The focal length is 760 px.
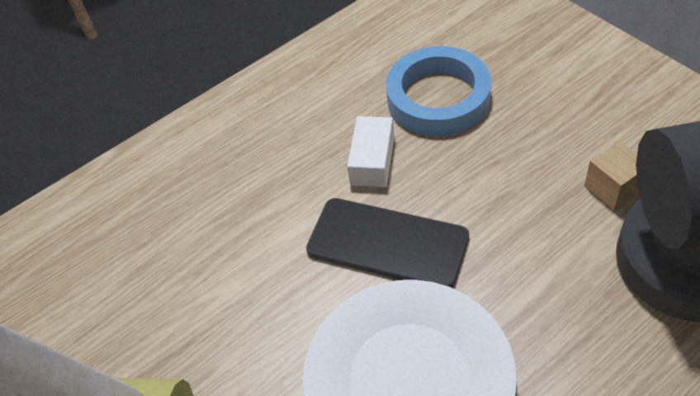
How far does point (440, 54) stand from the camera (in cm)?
80.9

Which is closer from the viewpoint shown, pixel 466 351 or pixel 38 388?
pixel 38 388

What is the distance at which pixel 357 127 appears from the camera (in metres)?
0.749

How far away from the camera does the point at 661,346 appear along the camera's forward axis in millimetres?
610

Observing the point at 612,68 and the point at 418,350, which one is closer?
the point at 418,350

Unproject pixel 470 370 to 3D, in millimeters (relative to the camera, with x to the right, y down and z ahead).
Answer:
(97, 139, 609)

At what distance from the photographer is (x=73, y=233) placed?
0.743 meters

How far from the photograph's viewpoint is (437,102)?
31.48 inches

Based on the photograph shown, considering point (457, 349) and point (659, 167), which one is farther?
point (457, 349)

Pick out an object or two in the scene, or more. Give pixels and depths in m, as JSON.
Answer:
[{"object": "phone", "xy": [388, 242], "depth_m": 0.688}, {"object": "cube", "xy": [613, 175], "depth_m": 0.672}, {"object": "box", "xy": [371, 152], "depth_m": 0.728}]

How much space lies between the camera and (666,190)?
0.552m

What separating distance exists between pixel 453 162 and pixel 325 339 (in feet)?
0.753

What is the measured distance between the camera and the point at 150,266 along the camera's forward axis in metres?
0.710

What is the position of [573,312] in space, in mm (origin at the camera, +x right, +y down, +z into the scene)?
(188, 96, 636)

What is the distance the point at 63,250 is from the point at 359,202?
0.955 feet

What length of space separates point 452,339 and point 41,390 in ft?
1.198

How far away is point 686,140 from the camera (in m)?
0.529

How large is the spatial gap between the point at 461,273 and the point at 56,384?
15.54 inches
